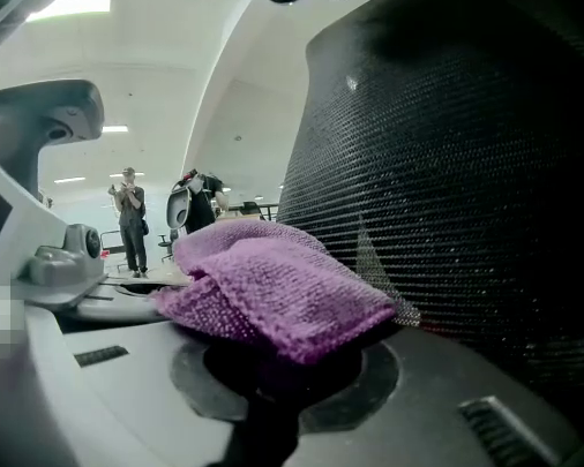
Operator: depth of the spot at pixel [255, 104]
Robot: Around 3.0 meters.
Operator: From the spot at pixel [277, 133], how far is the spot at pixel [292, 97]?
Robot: Around 1.1 meters.
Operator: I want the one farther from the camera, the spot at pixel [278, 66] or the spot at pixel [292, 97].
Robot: The spot at pixel [292, 97].
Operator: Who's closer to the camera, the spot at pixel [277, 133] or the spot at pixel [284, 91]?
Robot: The spot at pixel [284, 91].
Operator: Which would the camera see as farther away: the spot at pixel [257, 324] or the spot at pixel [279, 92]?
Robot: The spot at pixel [279, 92].
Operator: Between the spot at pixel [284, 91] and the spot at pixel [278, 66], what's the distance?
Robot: Around 0.6 meters.
